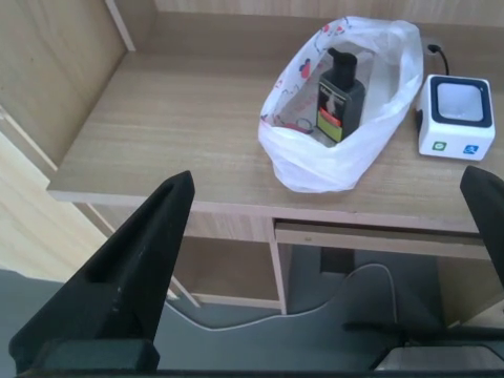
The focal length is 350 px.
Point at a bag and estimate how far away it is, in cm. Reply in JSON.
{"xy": [316, 168], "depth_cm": 42.6}
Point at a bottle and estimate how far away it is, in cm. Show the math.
Position in the image: (341, 92)
Edge pixels: (318, 92), (363, 100)
Apparent span = sqrt((363 - 318)**2 + (100 - 92)**2) = 46 px
Physical span ~ 6.3 cm
Distance from the camera = focal length * physical span / apparent span = 350 * 6.3 / 46 = 47.9 cm
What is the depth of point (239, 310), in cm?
107.5
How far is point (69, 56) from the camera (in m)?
0.531
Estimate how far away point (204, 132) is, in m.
0.539
